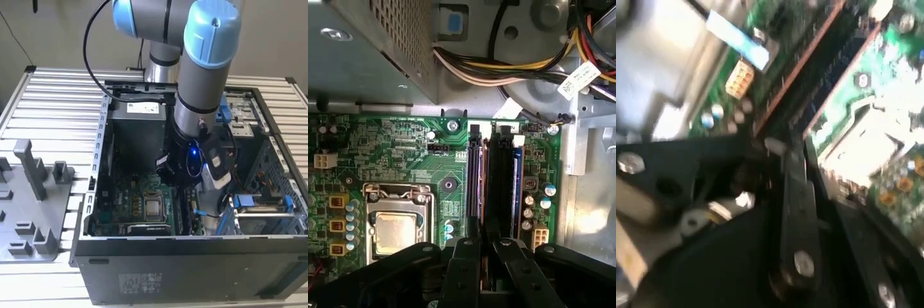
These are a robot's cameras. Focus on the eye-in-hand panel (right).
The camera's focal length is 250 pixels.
Figure out whether the spot at [908, 182] or the ram at pixel [805, 77] is nearer the camera. Answer: The ram at pixel [805, 77]
Judge whether the spot at [714, 245] lies more than 3 cm away from the camera. Answer: Yep
what depth is the spot at [850, 48] at
Answer in centimetres. Roughly is fine. Answer: 14 cm
What is the distance between the camera and the spot at [731, 297] (centimetres)? Roughly is fine. Answer: 6 cm
Depth estimate for the spot at [701, 110], please. Answer in centimetres. Roughly is fine. Answer: 17 cm
